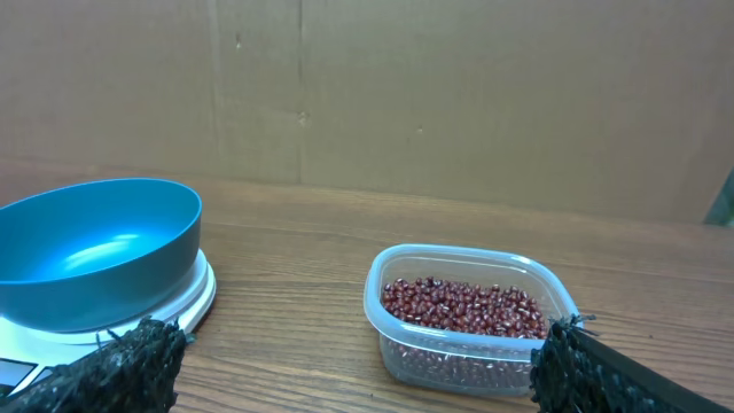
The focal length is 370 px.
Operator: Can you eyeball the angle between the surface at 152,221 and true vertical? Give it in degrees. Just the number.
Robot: 21
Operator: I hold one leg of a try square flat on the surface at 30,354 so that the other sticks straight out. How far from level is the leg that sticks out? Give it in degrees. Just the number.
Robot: 72
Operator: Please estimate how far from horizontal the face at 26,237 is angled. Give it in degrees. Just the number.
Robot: 75
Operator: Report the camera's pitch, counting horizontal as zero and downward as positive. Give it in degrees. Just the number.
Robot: 26
